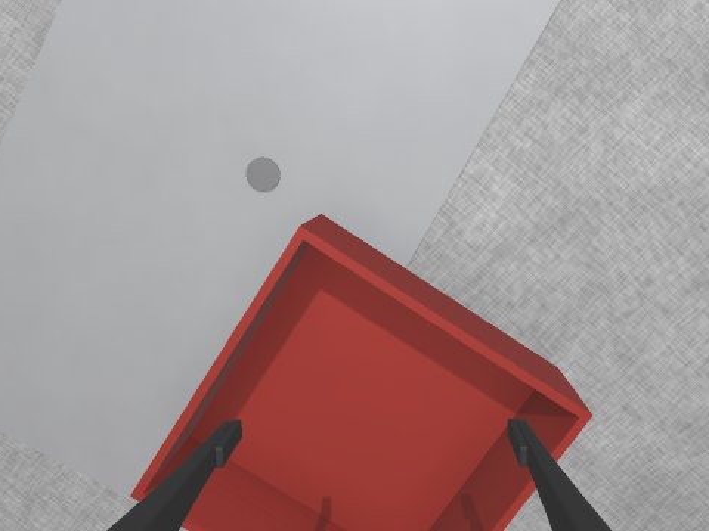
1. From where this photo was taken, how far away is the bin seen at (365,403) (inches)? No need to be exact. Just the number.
17
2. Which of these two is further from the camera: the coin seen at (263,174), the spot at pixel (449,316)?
coin seen at (263,174)
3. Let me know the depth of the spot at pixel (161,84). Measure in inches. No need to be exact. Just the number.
16
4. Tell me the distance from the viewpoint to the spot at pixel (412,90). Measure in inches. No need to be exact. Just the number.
15
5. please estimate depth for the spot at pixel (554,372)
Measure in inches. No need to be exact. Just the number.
15
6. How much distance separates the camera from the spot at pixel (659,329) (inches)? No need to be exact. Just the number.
16
